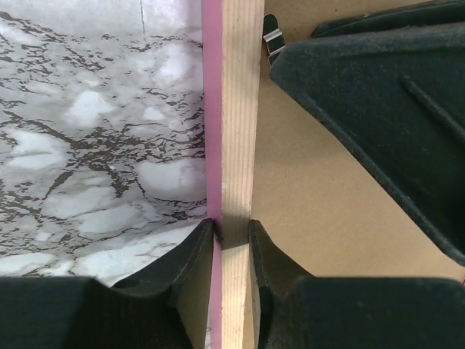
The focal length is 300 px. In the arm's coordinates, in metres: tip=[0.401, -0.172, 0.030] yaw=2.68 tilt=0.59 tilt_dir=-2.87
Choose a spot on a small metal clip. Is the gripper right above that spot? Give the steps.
Small metal clip: at (274, 38)
Where the gripper would land: (231, 226)
Error right in the picture ≈ 0.019 m
Error up in the picture ≈ 0.083 m
Picture right, in the arm's axes = (cos(yaw), sin(yaw)) = (cos(2.68), sin(2.68)) = (-0.895, 0.445)
Picture up, in the arm's axes = (-sin(yaw), cos(yaw)) = (-0.445, -0.895)
Move = error right × picture right + error up × picture up = 0.019 × (-0.895, 0.445) + 0.083 × (-0.445, -0.895) = (-0.054, -0.066) m
Target = tip + move = (0.401, -0.172) + (-0.054, -0.066) = (0.347, -0.238) m
Length of the move = √((-0.054)² + (-0.066)²) = 0.085 m
Lined up (within 0.02 m)? 0.085 ≥ 0.02, so no
